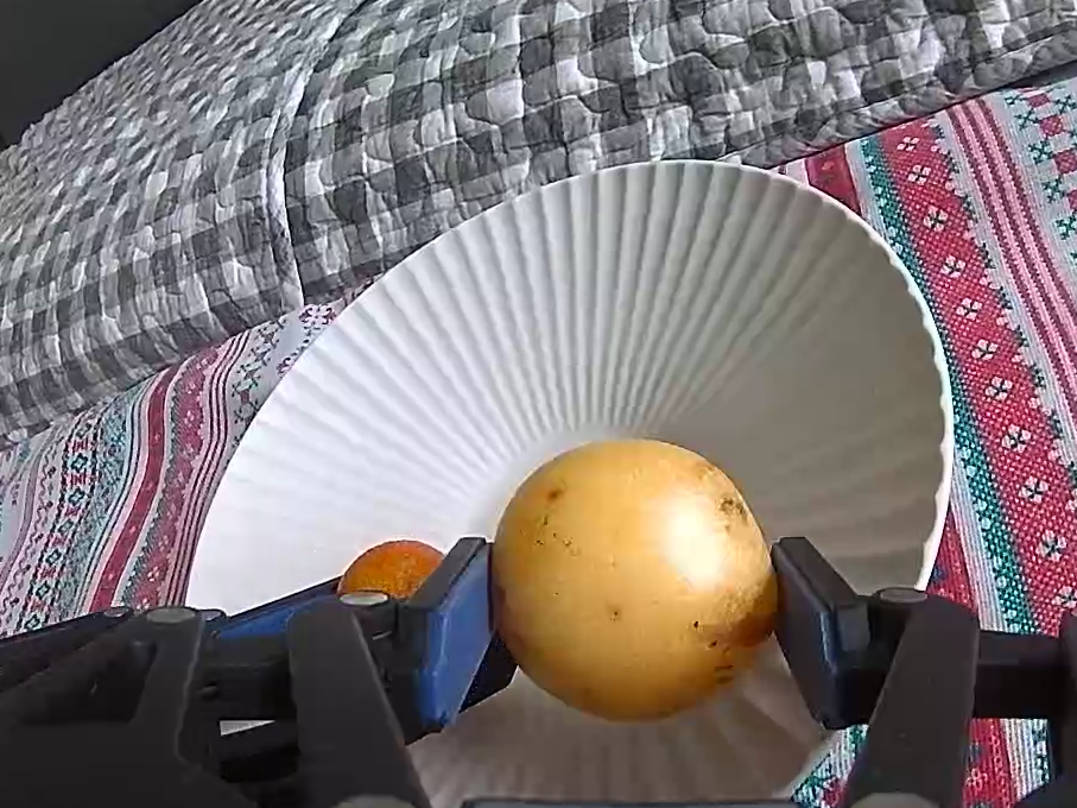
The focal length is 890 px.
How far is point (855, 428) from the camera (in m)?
0.18
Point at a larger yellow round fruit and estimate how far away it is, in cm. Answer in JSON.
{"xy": [635, 589], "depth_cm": 12.1}
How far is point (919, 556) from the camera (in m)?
0.14
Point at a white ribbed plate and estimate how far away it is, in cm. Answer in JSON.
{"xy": [721, 311], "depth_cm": 23.0}
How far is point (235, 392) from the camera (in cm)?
33.2
